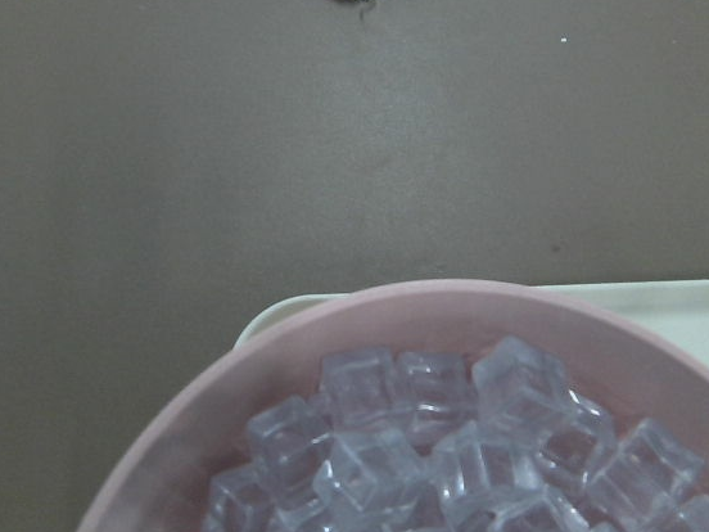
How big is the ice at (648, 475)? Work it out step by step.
Actual size ≈ 2.9 cm
Endpoints: (612, 519), (677, 441)
Size in pixels = √((677 - 612)² + (519 - 441)²) = 102 px
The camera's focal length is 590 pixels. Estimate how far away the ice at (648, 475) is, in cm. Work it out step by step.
Depth = focal length · actual size / size in pixels = 590 · 2.9 / 102 = 16.8 cm
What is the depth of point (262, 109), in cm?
29.7
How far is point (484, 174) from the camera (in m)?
0.291
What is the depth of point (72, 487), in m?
0.230
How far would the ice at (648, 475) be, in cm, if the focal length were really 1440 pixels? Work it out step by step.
Depth = focal length · actual size / size in pixels = 1440 · 2.9 / 102 = 40.9 cm
